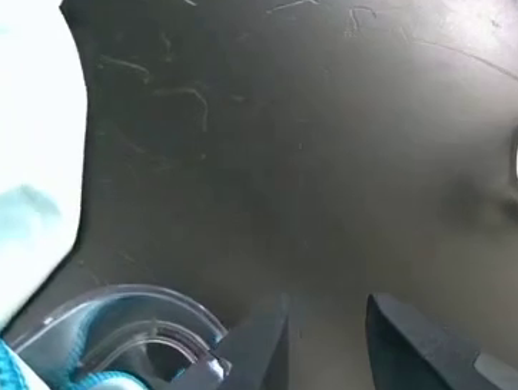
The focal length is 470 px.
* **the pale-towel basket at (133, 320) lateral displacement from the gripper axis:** 3.4 inches to the left
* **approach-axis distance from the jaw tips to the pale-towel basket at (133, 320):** 3.8 inches
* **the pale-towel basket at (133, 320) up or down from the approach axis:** down
